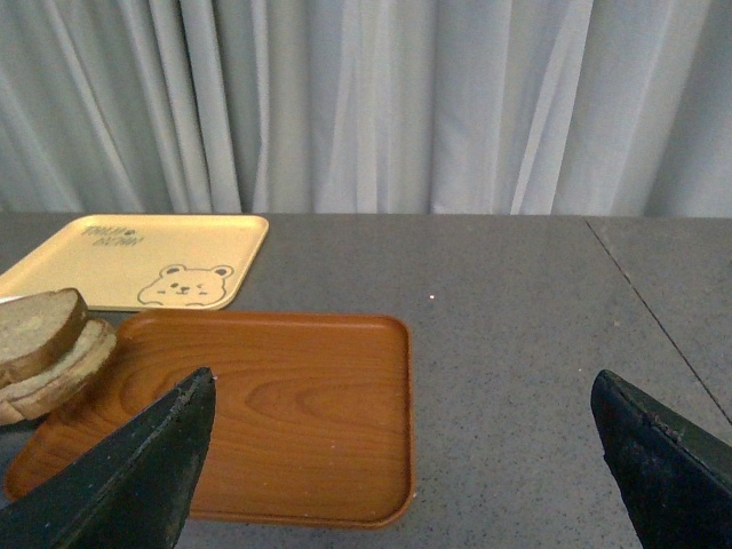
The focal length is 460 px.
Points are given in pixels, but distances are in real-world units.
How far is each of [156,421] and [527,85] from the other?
62.6cm

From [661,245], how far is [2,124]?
98.2 cm

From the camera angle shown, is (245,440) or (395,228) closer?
(245,440)

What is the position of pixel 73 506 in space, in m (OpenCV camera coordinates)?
(-0.040, 0.031, 0.061)

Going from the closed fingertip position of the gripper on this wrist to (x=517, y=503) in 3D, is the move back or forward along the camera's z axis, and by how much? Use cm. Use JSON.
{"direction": "forward", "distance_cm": 22.6}

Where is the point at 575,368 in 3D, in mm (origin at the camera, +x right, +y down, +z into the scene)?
(202, 86, 438)

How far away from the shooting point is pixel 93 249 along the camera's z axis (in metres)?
0.645

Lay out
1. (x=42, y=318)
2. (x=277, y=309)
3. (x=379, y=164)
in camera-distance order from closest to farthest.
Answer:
(x=42, y=318) < (x=277, y=309) < (x=379, y=164)

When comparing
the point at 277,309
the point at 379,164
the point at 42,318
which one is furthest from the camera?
the point at 379,164

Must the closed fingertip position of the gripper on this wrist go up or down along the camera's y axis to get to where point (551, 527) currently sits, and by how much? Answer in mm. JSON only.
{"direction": "down", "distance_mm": 149}

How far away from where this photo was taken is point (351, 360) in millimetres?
448

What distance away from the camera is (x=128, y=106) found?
66.7 cm

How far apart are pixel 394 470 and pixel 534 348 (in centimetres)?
20.3

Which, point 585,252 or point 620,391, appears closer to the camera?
point 620,391

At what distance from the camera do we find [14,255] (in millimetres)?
638

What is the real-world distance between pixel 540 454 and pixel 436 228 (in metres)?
0.395

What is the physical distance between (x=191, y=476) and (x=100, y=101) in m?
0.733

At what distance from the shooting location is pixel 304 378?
0.430 metres

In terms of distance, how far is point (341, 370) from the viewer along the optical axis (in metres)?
0.438

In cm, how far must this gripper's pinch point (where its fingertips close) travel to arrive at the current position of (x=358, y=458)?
28.4

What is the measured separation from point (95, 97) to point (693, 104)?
0.841 m

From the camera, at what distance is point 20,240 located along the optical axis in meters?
0.672

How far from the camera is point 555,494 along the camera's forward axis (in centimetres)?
33.2

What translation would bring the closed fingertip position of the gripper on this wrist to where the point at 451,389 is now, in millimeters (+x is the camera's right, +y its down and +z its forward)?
(70, 78, 316)

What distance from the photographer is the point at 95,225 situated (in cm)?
70.9

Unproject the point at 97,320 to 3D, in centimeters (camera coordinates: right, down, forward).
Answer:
(-24.0, 3.7, 40.4)
